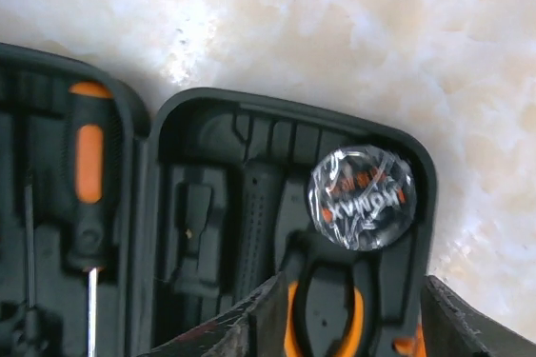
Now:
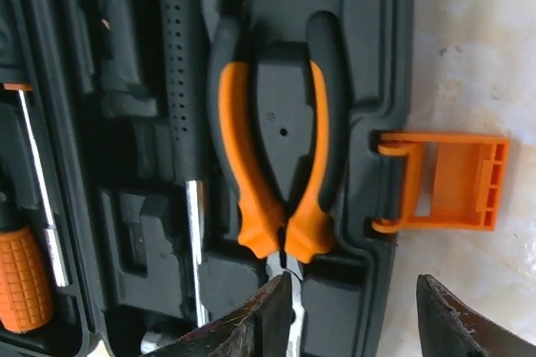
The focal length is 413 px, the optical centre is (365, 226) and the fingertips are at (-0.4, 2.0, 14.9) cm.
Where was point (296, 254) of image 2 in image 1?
out of view
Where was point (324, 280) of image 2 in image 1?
out of view
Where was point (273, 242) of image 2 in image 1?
out of view
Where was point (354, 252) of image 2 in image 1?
out of view
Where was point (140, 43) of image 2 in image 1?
[221, 254]
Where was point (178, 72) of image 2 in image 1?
[251, 264]
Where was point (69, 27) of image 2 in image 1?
[165, 240]
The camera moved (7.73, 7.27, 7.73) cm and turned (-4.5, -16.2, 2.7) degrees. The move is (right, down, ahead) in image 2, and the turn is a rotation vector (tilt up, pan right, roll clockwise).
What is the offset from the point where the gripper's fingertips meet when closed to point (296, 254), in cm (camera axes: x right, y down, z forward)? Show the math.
Match in image 1: out of view, so can't triangulate
Depth by eye ≈ 16.9 cm
Right of the camera = (x − centre x) × depth ÷ focal length = (296 − 365) × 16.9 ÷ 413 = -2.8 cm
Down from the camera = (y − centre y) × depth ÷ focal length = (254 − 226) × 16.9 ÷ 413 = 1.1 cm
From the fingertips = (right, down, depth) − fingertips = (-2.8, 1.1, 16.9) − (-0.4, 2.0, 14.9) = (-2.4, -0.9, 2.0) cm
Between the fingers? no
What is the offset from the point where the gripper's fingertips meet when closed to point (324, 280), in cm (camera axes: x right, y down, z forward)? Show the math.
Match in image 1: out of view, so can't triangulate
Depth by eye ≈ 16.6 cm
Right of the camera = (x − centre x) × depth ÷ focal length = (324 − 365) × 16.6 ÷ 413 = -1.6 cm
Down from the camera = (y − centre y) × depth ÷ focal length = (280 − 226) × 16.6 ÷ 413 = 2.2 cm
From the fingertips = (right, down, depth) − fingertips = (-1.6, 2.2, 16.6) − (-0.4, 2.0, 14.9) = (-1.2, 0.2, 1.7) cm
Between the fingers? maybe
